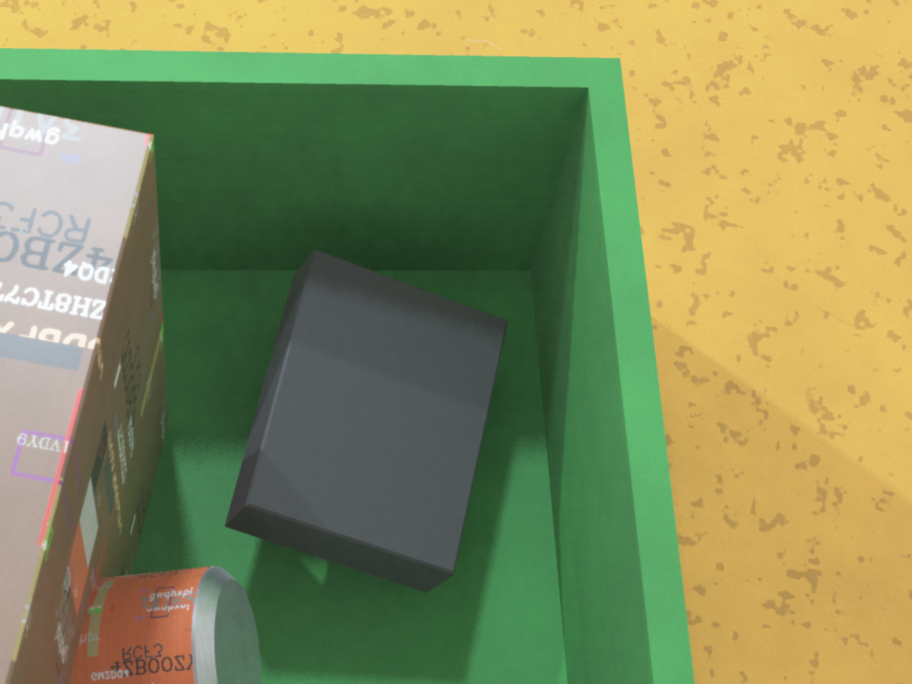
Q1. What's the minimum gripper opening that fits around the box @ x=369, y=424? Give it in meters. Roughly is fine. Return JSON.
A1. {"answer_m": 0.07}

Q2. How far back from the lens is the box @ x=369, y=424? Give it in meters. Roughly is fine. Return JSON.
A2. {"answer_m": 0.59}

